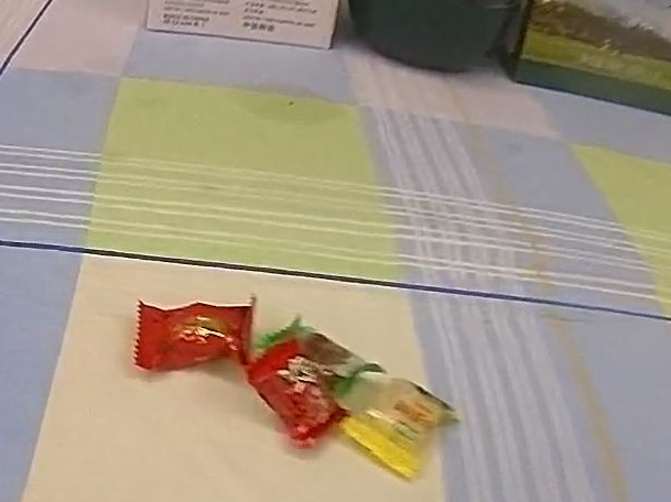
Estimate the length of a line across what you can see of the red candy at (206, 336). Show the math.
Actual size ≈ 4.5 cm
Edges: (136, 336), (250, 336)
Size in pixels = 250 − 136 = 114 px
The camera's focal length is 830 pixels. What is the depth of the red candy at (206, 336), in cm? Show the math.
Distance from the camera = focal length × actual size ÷ size in pixels = 830 × 4.5 ÷ 114 = 32.8 cm
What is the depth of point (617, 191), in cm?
47.8
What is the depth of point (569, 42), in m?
0.559
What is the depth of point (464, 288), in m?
0.381
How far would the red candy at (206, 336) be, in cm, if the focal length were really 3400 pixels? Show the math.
Distance from the camera = focal length × actual size ÷ size in pixels = 3400 × 4.5 ÷ 114 = 134.2 cm
